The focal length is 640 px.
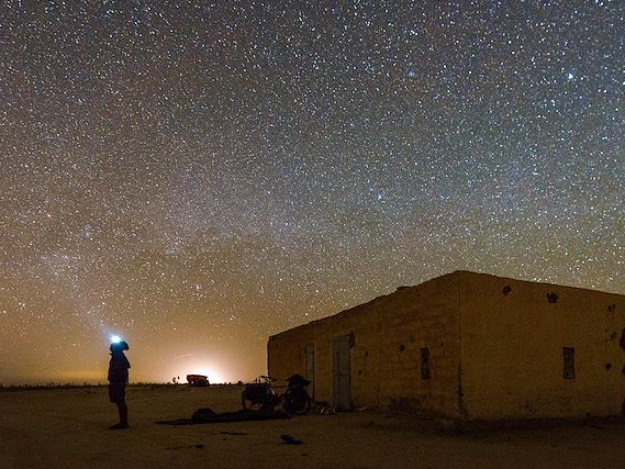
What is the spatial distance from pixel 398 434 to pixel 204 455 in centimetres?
455

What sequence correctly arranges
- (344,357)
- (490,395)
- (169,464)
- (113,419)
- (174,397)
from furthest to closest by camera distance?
1. (174,397)
2. (344,357)
3. (113,419)
4. (490,395)
5. (169,464)

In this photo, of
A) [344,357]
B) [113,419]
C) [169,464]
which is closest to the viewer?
[169,464]

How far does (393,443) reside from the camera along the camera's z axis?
10.6 m

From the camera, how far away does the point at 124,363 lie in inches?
547

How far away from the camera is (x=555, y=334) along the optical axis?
14551mm

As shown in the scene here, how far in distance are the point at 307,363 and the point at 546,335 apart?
10783 mm

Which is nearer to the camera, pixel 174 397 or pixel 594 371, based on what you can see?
pixel 594 371

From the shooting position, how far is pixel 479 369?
13.1 meters

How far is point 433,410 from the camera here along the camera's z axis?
13662mm

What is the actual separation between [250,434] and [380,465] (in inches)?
168

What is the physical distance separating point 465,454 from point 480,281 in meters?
4.85

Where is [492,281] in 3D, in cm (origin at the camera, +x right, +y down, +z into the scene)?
(381, 100, 1371)

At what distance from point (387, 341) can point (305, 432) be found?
4.69 metres

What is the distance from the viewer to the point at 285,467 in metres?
7.84

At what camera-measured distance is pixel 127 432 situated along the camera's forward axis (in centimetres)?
1213

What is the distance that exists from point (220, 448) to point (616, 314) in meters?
10.8

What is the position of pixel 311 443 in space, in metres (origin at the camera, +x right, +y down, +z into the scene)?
(-0.02, 3.42, 10.51)

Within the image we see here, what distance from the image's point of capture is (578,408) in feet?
47.9

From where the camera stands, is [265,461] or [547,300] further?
[547,300]

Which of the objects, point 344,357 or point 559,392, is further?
point 344,357

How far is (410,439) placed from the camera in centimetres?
1116

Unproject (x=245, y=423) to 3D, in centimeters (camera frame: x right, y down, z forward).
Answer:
(-150, 421, 1426)
